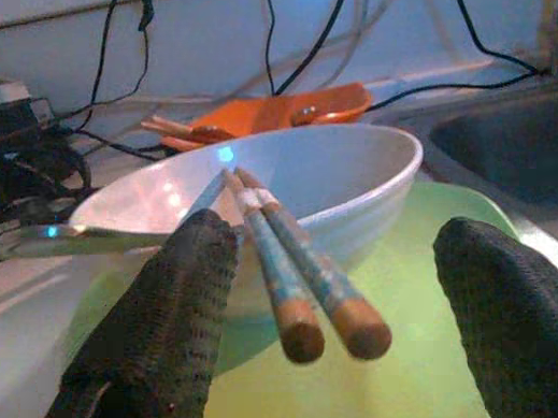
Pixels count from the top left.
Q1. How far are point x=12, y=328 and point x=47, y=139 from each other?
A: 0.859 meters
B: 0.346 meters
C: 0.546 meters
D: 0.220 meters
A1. B: 0.346 meters

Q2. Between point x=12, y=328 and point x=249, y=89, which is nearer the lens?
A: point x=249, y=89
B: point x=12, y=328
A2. B: point x=12, y=328

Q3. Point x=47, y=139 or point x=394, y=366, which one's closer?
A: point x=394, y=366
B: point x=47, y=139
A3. A: point x=394, y=366

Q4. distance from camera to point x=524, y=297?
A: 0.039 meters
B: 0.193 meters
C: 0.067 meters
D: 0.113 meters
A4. C: 0.067 meters

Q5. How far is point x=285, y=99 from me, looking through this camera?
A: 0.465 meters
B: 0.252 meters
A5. A: 0.465 meters

